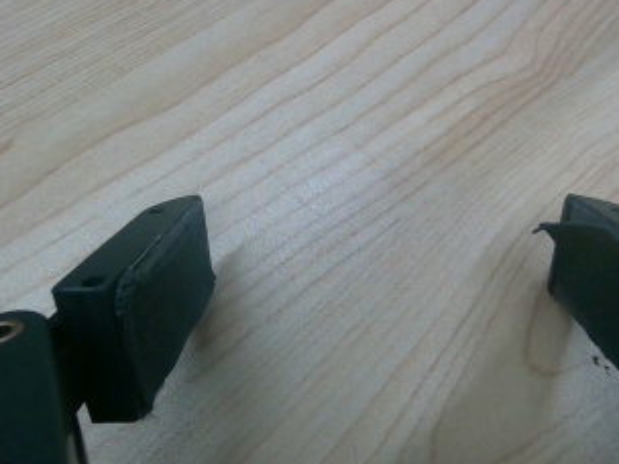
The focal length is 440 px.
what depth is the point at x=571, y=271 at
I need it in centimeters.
8cm
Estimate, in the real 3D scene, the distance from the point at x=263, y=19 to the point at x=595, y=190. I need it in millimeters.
109mm
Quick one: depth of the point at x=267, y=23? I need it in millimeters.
140mm
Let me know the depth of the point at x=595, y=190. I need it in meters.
0.11m
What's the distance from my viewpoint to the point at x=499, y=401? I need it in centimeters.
9cm
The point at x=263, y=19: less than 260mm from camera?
yes
